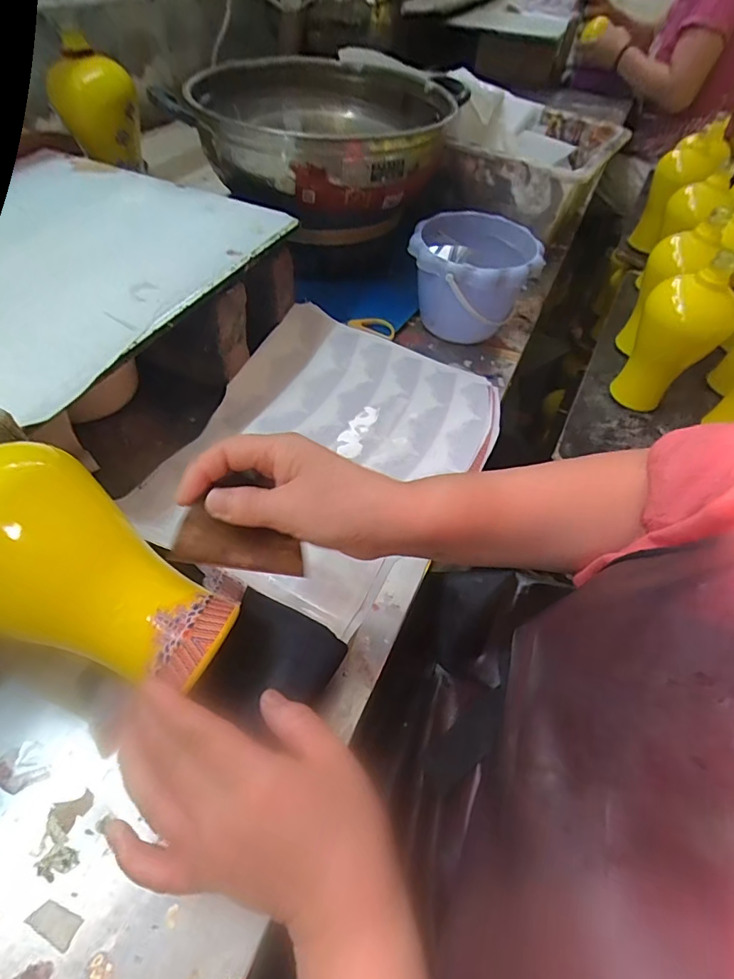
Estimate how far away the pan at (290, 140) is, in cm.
68.2
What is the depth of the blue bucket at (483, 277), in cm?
65.2
